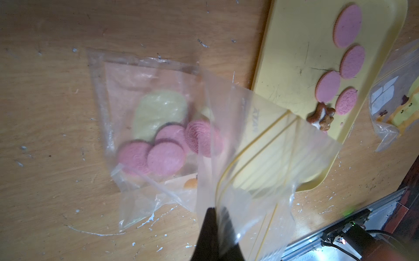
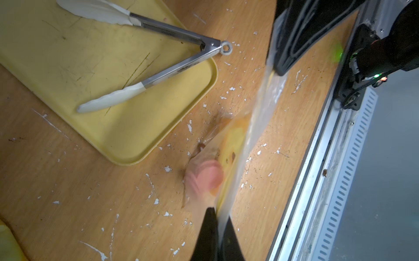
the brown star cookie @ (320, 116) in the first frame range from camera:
9.4 inches
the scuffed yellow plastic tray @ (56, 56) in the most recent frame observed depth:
8.3 inches
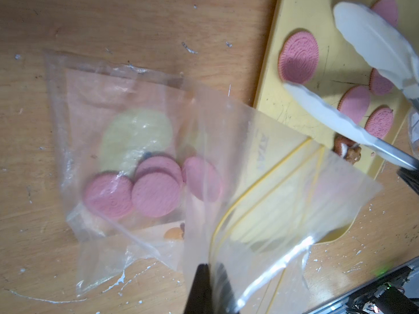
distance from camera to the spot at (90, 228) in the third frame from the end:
7.3 inches
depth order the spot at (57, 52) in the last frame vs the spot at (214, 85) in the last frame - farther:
The spot at (214, 85) in the last frame
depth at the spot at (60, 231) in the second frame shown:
7.9 inches
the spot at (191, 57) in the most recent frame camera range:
6.0 inches
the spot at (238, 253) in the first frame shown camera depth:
2.5 inches
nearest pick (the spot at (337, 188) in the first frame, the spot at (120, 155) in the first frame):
The spot at (120, 155) in the first frame
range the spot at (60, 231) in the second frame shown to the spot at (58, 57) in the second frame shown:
9.1 inches
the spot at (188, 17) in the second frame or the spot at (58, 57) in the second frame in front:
The spot at (58, 57) in the second frame
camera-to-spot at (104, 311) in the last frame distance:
8.4 inches
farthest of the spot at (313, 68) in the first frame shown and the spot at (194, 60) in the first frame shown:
The spot at (313, 68) in the first frame shown
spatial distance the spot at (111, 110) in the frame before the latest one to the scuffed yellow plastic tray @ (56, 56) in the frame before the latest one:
3.9 inches
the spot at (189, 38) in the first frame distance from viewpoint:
5.6 inches
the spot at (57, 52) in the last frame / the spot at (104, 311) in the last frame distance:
9.7 inches
